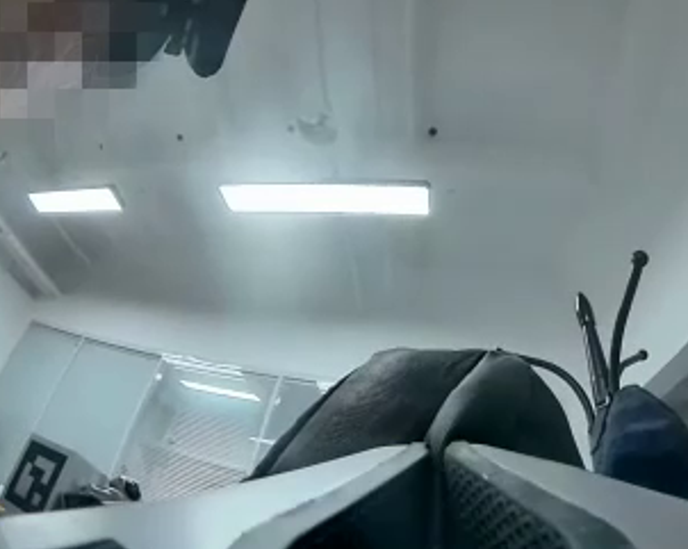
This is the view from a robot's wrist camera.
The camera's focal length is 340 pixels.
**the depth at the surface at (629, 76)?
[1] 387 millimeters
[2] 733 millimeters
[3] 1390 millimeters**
3

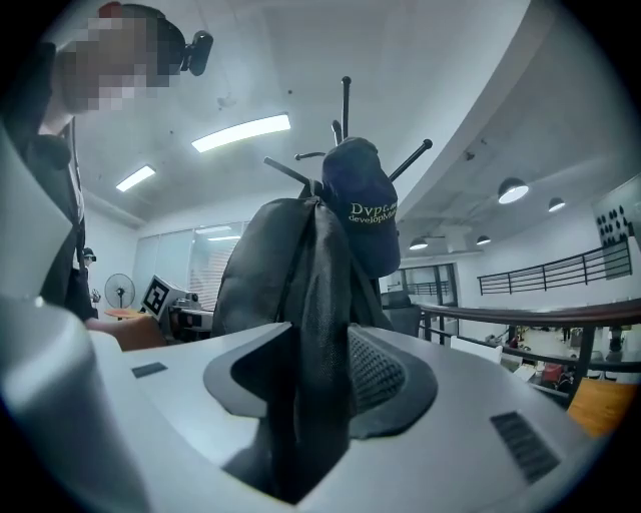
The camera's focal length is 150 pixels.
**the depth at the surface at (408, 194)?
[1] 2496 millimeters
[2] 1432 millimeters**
2

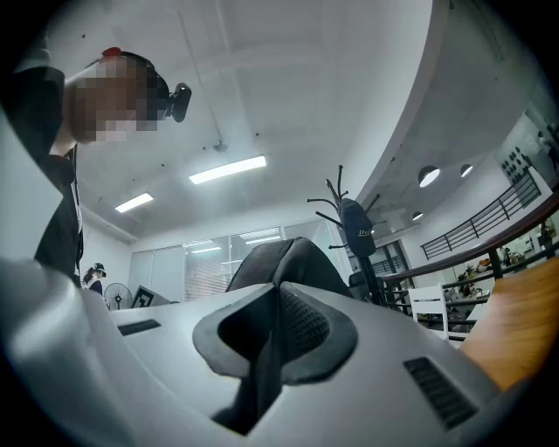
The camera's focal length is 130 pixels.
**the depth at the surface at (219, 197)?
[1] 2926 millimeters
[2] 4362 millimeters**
1

